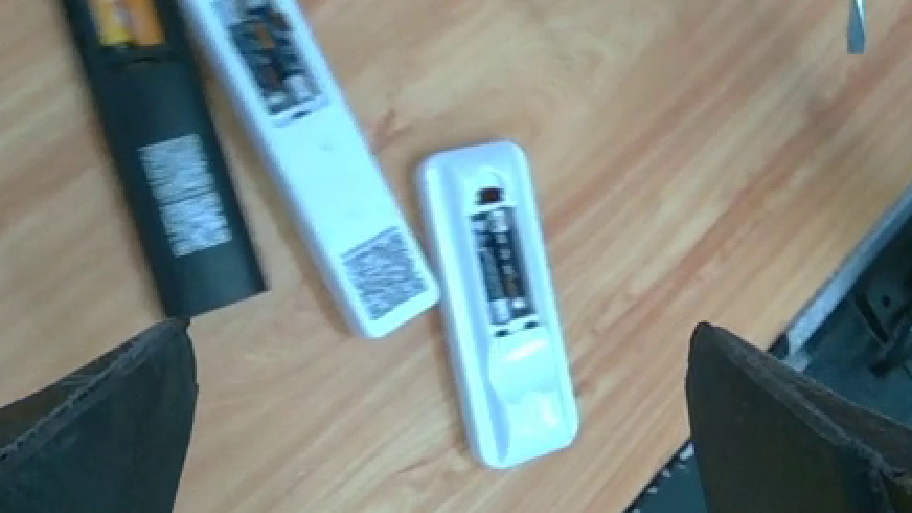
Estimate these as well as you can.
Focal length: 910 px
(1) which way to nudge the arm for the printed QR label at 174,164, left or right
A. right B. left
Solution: B
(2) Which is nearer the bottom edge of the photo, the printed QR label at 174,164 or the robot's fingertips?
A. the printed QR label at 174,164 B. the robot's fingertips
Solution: B
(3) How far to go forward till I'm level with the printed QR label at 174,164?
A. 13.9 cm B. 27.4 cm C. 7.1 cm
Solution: A
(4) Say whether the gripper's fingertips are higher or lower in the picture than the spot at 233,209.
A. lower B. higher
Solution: A
